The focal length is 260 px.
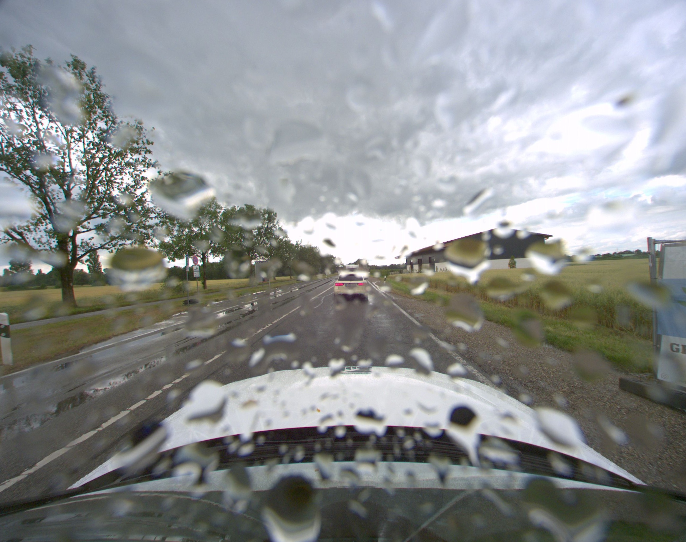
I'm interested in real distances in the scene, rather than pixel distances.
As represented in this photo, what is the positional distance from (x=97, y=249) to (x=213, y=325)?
14.3 meters

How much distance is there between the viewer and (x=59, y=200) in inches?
636

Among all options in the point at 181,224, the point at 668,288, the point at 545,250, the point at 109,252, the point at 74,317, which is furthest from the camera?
the point at 545,250

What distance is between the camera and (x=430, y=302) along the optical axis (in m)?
12.2

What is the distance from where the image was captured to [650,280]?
131 inches

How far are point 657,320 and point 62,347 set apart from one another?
1117 cm

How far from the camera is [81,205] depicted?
1522cm

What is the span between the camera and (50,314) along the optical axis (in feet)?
45.0

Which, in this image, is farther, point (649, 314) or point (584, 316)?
point (584, 316)

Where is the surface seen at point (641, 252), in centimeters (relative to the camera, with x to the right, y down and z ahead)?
(400, -23, 349)

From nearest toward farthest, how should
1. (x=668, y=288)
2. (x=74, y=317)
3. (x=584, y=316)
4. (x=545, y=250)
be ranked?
(x=668, y=288), (x=584, y=316), (x=74, y=317), (x=545, y=250)

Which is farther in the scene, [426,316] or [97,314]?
[97,314]

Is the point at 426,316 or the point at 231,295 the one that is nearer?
the point at 426,316

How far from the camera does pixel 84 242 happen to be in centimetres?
1757

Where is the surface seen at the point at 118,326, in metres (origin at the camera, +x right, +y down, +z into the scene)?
(-8.13, 2.00, 9.10)

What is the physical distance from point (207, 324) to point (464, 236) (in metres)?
62.2

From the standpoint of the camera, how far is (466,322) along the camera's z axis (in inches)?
304

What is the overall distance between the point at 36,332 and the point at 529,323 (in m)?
15.6

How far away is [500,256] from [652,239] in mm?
66553

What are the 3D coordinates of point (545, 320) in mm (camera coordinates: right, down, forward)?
(5774, 1481, 7484)

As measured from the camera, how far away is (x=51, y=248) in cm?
1601

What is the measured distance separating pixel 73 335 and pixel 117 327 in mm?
1140

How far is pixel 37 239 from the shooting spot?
53.6 feet
